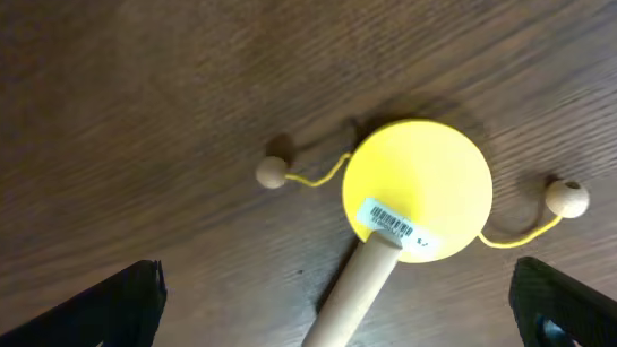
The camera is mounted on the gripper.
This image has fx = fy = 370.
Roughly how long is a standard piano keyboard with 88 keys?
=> A standard 88-key piano keyboard is about 1.2 metres long.
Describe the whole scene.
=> A small drum rattle with a yellow round face, a pale stick handle and two beads on yellow strings lies on a dark wooden surface. A barcode sticker is stuck to its face near the handle. Two black gripper fingers reach in from the lower left and right edges of the photo.
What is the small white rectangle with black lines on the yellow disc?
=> A barcode sticker
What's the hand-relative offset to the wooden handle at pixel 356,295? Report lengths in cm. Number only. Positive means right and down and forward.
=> 0.7, 3.3, 2.4
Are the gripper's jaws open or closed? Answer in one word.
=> Open
